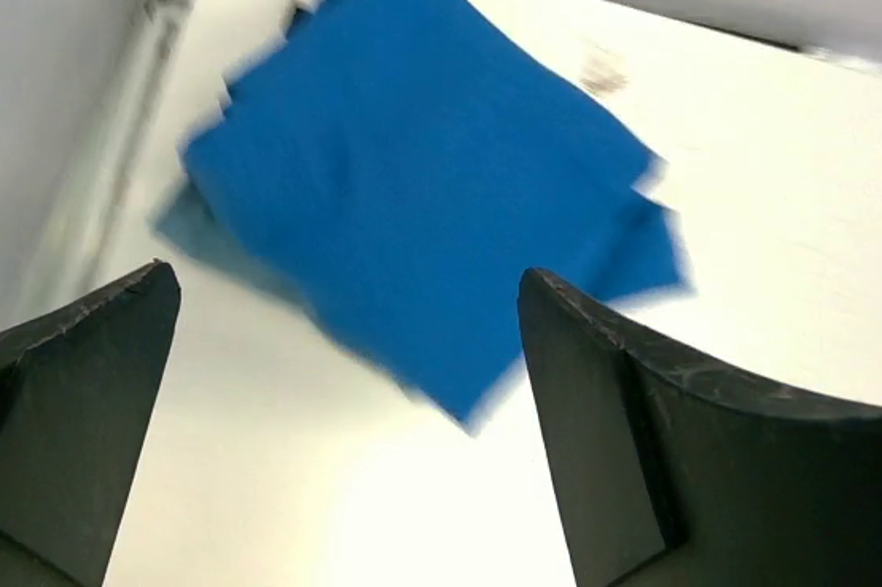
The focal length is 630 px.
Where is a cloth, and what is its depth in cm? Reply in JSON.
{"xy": [398, 158], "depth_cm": 31.1}
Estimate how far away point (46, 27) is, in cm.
33.6
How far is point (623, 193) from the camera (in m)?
0.299
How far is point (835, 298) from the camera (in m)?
0.371
